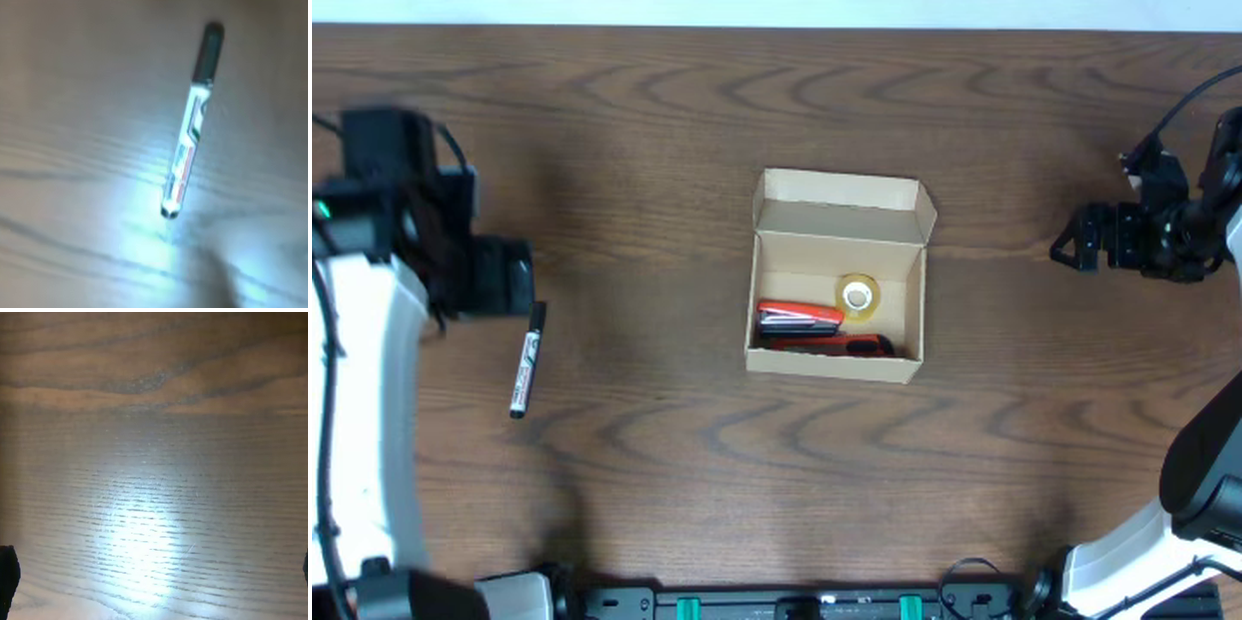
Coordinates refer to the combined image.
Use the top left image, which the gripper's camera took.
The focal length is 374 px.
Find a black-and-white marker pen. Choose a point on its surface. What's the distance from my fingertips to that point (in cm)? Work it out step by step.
Where the fingertips would meet: pixel (156, 252), depth ≈ 9.5 cm
Black-and-white marker pen: pixel (190, 126), depth ≈ 25.4 cm
Ahead = object depth − fingertip depth = 25.4 − 9.5 = 15.9 cm
Right of the fingertips ≈ 2.2 cm
Down from the fingertips ≈ -3.0 cm
Total distance = √(ahead² + right² + down²) = √(15.9² + 2.2² + (-3.0)²) = 16.3 cm
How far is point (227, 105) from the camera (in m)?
0.264
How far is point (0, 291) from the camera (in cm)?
31.7
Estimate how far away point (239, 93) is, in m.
0.261
